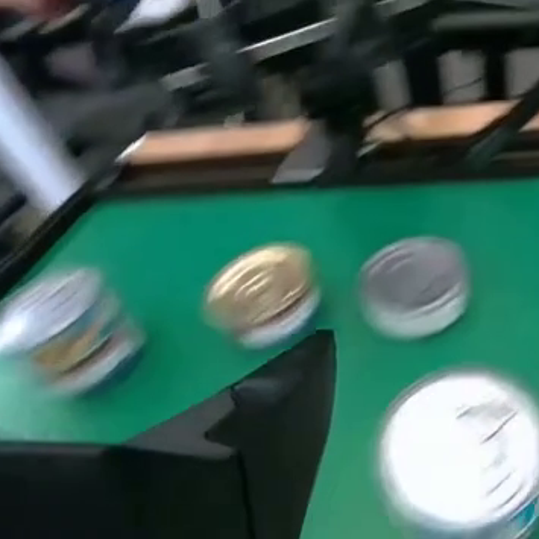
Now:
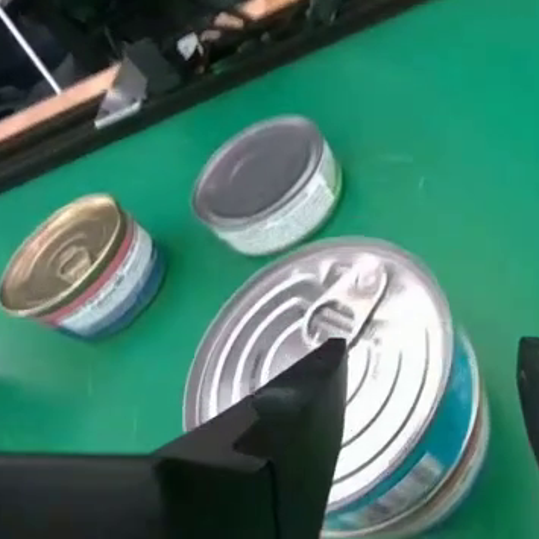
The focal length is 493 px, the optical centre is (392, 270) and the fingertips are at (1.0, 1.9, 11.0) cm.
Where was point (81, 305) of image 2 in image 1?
[262, 328]
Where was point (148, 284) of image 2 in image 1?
[307, 326]
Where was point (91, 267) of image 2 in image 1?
[283, 305]
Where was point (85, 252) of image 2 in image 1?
[273, 287]
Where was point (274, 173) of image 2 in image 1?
[426, 282]
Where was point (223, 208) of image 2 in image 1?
[384, 295]
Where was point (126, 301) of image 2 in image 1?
[289, 334]
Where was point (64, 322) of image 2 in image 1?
[245, 334]
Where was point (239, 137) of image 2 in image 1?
[405, 242]
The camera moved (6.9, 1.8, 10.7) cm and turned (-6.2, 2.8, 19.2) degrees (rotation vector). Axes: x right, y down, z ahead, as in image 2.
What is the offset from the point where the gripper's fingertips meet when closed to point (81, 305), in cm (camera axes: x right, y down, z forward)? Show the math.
Same point in image 1: (262, 328)
Lens distortion: small
Corrected for the turn = (262, 328) rotated by (6.2, -2.8, -19.2) degrees = (256, 319)
Disparity in x = 256 - 81 = 175 px
Pixels from centre = 256 - 392 = -136 px
Depth = (focal length · move right - pixels from centre · move ahead) / disparity = (493 · 6.9 - (-136) · 10.7) / 175 = (3401.7 - (-1455.2)) / 175 = 4856.9 / 175 = 27.8 cm
Right of the camera ≈ -17.8 cm
Down from the camera ≈ 2.0 cm
Offset = (right, down, depth) - fingertips = (-17.8, 2.0, 27.8) - (1.0, 1.9, 11.0) = (-18.8, 0.1, 16.8) cm
Between the fingers? no
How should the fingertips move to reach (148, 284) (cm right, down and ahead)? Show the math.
Same point in image 1: (307, 326)
Lens distortion: small
Corrected for the turn = (307, 326) rotated by (6.2, -2.8, -19.2) degrees = (298, 302)
Disparity in x = 298 - 148 = 150 px
Pixels from centre = 298 - 392 = -94 px
Depth = (focal length · move right - pixels from centre · move ahead) / disparity = (493 · 6.9 - (-94) · 10.7) / 150 = (3401.7 - (-1005.8)) / 150 = 4407.5 / 150 = 29.4 cm
Right of the camera ≈ -14.7 cm
Down from the camera ≈ 0.8 cm
Offset = (right, down, depth) - fingertips = (-14.7, 0.8, 29.4) - (1.0, 1.9, 11.0) = (-15.7, -1.1, 18.4) cm
Between the fingers? no
